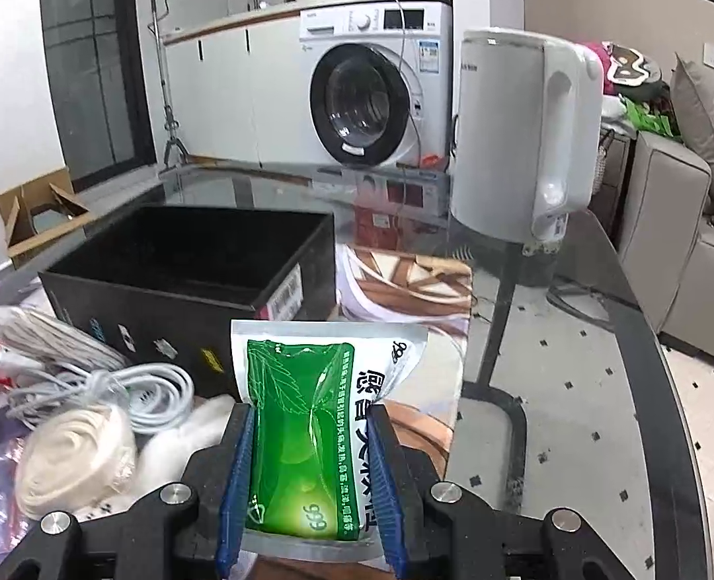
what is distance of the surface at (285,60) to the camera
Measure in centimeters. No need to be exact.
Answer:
157cm
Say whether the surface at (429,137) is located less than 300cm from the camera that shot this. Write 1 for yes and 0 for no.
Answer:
1
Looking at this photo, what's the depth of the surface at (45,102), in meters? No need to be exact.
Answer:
1.10m
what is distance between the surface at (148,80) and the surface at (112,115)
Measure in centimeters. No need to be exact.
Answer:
31cm
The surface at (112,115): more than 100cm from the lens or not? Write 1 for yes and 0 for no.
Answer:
1
